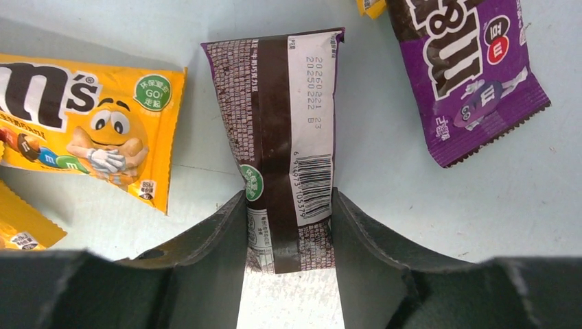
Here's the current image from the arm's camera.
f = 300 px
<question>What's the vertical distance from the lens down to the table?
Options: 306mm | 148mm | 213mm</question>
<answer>148mm</answer>
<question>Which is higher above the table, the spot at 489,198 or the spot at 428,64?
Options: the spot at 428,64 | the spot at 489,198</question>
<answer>the spot at 428,64</answer>
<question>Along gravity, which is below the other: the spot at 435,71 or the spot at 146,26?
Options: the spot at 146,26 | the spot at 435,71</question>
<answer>the spot at 146,26</answer>
